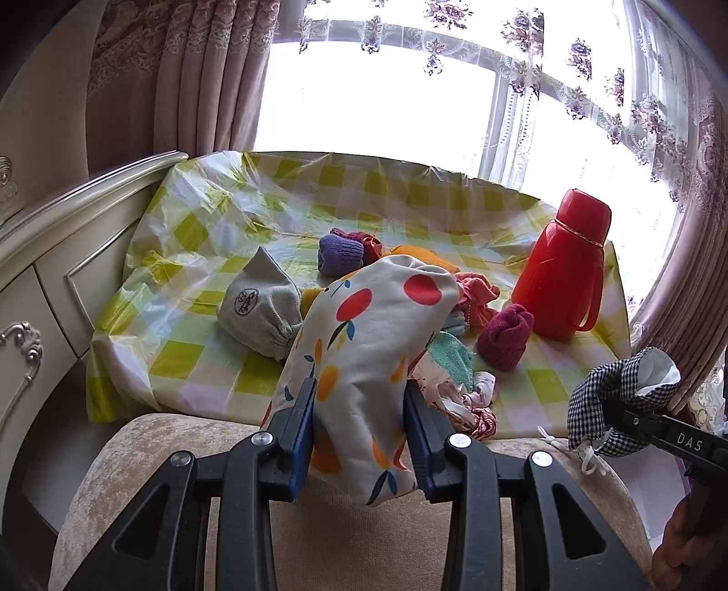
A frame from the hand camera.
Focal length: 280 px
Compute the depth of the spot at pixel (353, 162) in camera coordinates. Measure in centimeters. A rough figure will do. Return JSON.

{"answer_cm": 62}

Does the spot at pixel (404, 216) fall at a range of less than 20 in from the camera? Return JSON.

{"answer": false}

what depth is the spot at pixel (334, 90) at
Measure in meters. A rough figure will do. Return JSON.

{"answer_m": 0.56}

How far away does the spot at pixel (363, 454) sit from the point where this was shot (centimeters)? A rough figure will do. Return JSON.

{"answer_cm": 9}

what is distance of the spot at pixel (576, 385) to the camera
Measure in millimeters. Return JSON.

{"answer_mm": 290}

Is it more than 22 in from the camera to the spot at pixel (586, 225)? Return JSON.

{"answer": false}

